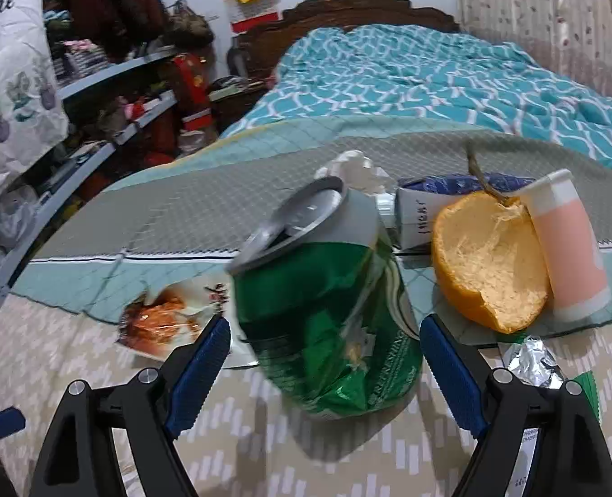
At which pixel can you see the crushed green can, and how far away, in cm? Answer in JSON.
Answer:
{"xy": [324, 320], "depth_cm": 8.2}

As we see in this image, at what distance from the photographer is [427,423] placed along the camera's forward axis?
0.115 meters

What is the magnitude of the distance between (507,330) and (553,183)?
8.6cm

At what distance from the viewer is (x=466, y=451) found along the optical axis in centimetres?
9.7

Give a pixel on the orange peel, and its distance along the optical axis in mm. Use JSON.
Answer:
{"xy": [489, 262], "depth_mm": 139}

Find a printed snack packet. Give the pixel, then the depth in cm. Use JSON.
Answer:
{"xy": [162, 320], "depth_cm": 17.7}

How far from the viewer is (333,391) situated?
0.294 feet

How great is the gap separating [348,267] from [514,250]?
129 mm

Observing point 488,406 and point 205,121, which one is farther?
point 205,121

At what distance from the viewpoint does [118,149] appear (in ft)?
3.642

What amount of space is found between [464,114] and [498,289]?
0.405 meters

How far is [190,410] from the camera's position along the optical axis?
0.229 ft

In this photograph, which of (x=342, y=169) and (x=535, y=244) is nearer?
(x=535, y=244)

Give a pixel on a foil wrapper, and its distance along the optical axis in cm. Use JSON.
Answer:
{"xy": [532, 361], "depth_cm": 12.0}

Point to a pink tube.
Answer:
(569,247)

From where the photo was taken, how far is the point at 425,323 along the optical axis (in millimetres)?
101

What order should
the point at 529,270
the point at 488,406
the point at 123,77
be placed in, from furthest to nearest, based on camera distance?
1. the point at 123,77
2. the point at 529,270
3. the point at 488,406

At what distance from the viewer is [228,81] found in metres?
1.721

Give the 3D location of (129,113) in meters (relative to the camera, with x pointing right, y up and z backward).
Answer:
(-0.999, 0.750, -1.191)

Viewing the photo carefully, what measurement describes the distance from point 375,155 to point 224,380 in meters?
0.317

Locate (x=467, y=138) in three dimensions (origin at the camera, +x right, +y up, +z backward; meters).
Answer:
(0.230, 0.160, -0.329)

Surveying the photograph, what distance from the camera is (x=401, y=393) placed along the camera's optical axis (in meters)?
0.118

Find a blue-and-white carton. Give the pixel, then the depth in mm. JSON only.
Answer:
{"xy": [419, 212], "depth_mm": 177}
